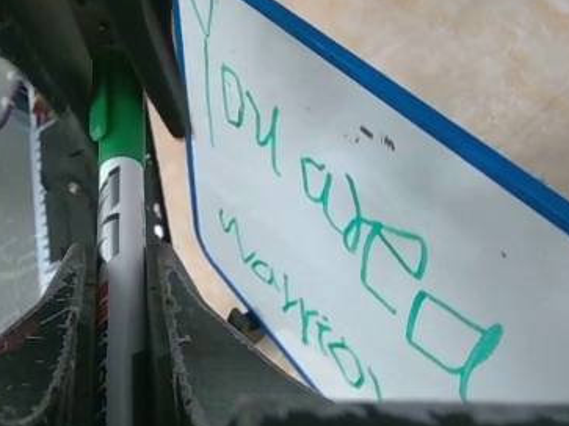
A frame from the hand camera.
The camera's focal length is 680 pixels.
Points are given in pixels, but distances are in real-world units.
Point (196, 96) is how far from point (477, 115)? About 16.1 cm apart.
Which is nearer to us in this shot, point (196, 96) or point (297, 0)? The nearer one is point (196, 96).
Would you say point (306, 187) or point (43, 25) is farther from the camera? Point (306, 187) is the farther one.
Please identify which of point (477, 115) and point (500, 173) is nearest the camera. Going with point (500, 173).
